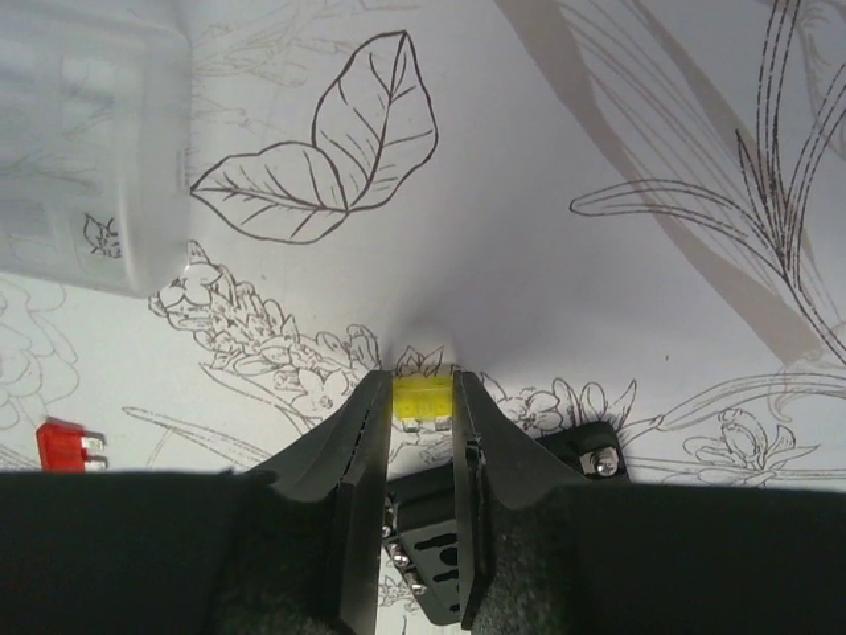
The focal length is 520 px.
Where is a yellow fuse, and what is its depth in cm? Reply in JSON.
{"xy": [421, 397], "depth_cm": 14.8}
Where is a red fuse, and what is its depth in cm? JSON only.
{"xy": [66, 443], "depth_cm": 16.6}
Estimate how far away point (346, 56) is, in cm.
11.7
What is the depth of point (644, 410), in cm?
15.7
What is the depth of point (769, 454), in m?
0.163
